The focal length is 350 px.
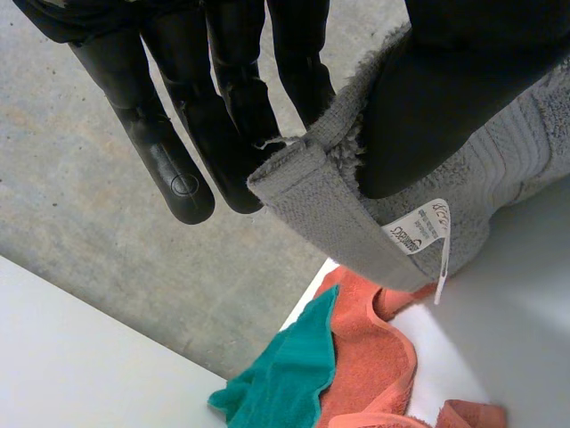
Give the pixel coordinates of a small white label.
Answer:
(418, 232)

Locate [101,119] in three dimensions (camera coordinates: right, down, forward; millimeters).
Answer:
(-320, -169, 604)

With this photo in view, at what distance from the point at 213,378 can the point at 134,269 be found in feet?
0.820

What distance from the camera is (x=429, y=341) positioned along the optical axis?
30.8 cm

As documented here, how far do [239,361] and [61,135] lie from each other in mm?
525

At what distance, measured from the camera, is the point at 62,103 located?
593 millimetres

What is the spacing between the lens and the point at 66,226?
617mm

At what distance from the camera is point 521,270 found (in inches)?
10.52

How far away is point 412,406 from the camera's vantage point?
0.930ft

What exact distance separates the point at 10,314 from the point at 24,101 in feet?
1.147

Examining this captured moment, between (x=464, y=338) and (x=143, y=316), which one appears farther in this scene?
(x=143, y=316)

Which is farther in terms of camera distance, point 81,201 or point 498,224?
point 81,201

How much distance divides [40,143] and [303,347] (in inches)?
21.77

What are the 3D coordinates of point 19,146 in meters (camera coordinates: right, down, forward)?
(-0.456, -0.120, 0.592)

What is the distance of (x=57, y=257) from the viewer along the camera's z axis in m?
0.621

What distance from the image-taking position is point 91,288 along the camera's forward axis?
634 millimetres

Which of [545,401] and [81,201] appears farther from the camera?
[81,201]

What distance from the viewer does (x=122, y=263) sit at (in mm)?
637
